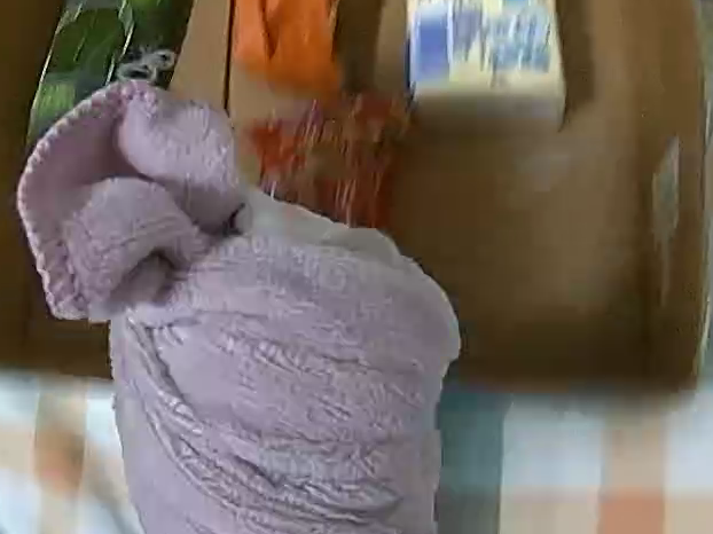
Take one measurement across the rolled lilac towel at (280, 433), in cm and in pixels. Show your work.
Physical size ≈ 4.0 cm
Endpoints: (124, 471), (440, 396)
Apparent size = √((440 - 124)² + (471 - 396)²) = 325 px
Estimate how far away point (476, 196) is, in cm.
29.1
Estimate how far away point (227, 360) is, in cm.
7.8
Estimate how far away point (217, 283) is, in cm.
7.8
